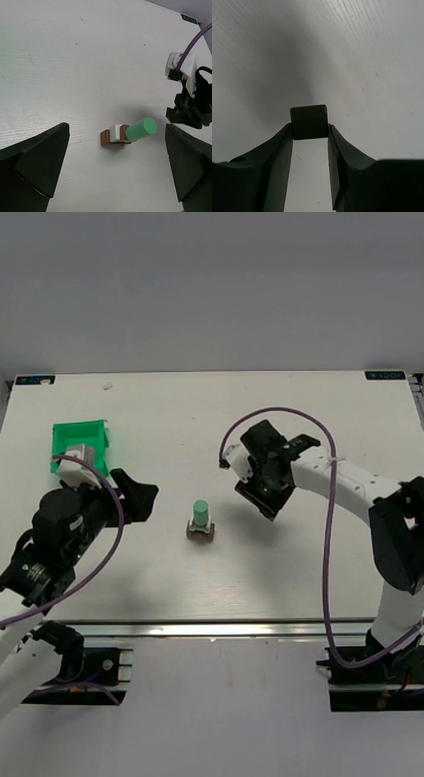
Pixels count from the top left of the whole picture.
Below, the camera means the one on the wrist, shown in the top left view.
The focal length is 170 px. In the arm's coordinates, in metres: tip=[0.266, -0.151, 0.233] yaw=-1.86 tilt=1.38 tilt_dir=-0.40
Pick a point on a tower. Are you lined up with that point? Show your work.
Tower: pixel (125, 132)
Spot straight below the gripper: (60, 162)
Error right in the image ~ 0.092 m
Error up in the image ~ 0.051 m
Image right, in the arm's axes = (cos(yaw), sin(yaw)) = (cos(-1.86), sin(-1.86)) = (-0.285, -0.958)
Image up, in the arm's axes = (-sin(yaw), cos(yaw)) = (0.958, -0.285)
Move = error right * image right + error up * image up = 0.092 * (-0.285, -0.958) + 0.051 * (0.958, -0.285) = (0.023, -0.103) m
Target = tip + move = (0.266, -0.151) + (0.023, -0.103) = (0.289, -0.254) m
Distance to move = sqrt(0.023**2 + (-0.103)**2) = 0.106 m
Lined up (within 0.02 m)? 0.106 >= 0.02, so no
